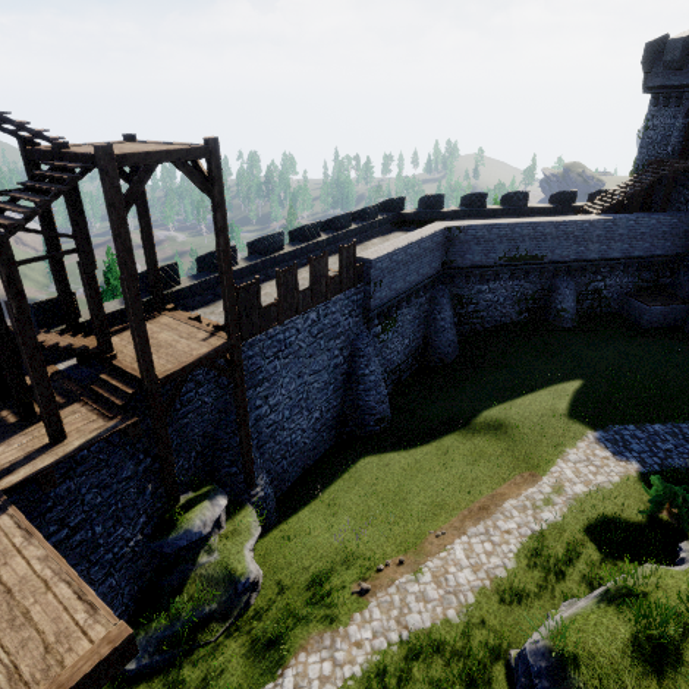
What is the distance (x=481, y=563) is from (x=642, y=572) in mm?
6296

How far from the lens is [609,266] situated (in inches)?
1205

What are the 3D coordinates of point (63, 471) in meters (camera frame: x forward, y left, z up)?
(11.46, 6.78, -3.02)

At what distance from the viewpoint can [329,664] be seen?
12464 millimetres

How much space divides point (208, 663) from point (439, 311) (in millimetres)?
21098

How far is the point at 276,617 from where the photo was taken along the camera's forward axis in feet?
47.2

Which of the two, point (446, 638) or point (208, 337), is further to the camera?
point (208, 337)

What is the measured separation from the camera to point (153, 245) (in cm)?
1573

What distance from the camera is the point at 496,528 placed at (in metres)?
16.2

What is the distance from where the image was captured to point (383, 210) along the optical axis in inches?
1199

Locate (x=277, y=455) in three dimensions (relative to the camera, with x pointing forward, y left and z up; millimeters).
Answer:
(20414, 2877, -4675)

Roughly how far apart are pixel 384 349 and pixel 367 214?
833 centimetres

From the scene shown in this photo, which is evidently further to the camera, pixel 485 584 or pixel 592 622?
pixel 485 584

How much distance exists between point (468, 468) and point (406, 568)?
6606 mm

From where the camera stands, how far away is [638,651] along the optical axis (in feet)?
27.3

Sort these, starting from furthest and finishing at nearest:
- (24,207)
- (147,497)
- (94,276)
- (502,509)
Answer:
(502,509), (147,497), (94,276), (24,207)

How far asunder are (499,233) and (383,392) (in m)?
12.3

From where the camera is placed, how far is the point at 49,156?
11337mm

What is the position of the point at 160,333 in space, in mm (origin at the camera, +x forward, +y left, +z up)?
(15382, 6068, 403)

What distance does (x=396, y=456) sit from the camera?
22.4 metres

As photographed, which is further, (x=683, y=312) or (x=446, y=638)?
(x=683, y=312)

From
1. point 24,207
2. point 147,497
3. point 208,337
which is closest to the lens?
point 24,207

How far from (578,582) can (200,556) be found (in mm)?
11351
